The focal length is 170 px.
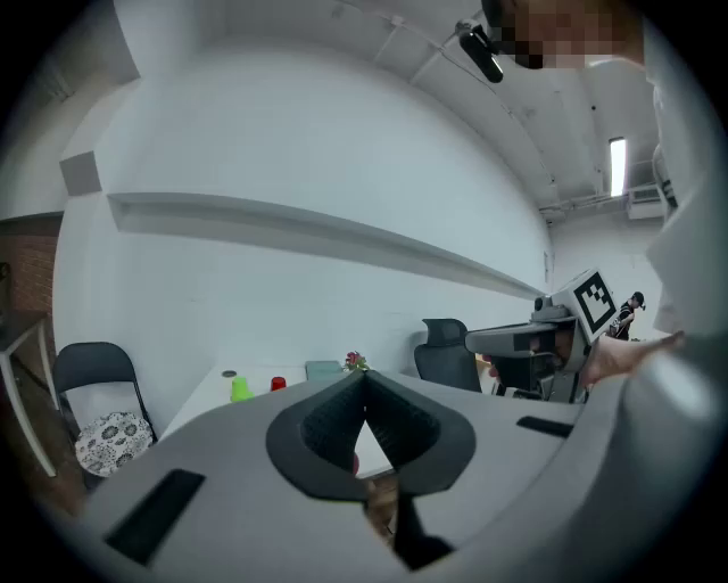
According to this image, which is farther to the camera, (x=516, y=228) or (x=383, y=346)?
(x=516, y=228)

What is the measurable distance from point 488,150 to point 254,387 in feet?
9.568

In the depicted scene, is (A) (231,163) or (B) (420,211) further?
(B) (420,211)

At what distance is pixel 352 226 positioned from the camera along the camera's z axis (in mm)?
795

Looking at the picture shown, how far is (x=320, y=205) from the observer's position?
26.35 inches

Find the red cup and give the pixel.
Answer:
[280, 385]

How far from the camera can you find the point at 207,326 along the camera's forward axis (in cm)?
61.4

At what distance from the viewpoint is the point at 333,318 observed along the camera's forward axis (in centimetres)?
86.6

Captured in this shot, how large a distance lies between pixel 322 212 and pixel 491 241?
1428mm

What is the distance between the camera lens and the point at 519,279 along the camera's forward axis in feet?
5.139

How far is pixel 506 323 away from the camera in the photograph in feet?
5.692

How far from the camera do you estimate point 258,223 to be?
2.308 feet

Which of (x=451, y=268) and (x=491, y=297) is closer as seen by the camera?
(x=451, y=268)

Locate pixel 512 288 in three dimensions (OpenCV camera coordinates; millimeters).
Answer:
(1907, -5, 1799)

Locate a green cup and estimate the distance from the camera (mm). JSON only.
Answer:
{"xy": [241, 389], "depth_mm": 440}

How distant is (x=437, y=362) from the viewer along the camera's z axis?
0.830m

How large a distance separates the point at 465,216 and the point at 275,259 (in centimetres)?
128.2

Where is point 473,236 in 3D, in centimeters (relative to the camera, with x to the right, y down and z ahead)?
(83.0, -39.9, 113.7)

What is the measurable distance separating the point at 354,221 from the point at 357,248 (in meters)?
0.195
